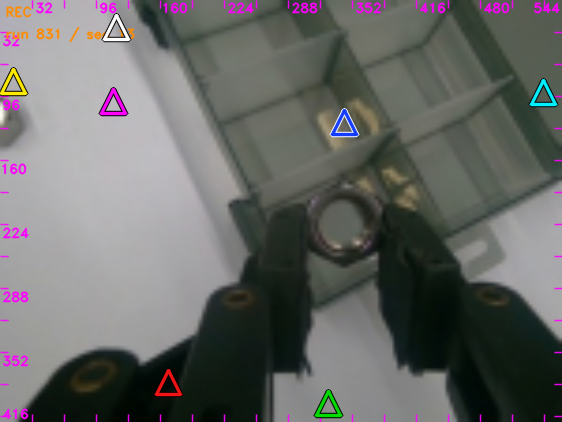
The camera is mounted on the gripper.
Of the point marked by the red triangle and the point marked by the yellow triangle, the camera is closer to the point marked by the red triangle.
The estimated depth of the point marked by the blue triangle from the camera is 7.6 in.
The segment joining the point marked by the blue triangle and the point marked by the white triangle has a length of 5.0 in.
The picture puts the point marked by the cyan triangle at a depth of 8.0 in.
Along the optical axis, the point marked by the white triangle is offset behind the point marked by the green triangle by 1.2 in.
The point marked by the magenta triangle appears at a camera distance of 7.6 in.
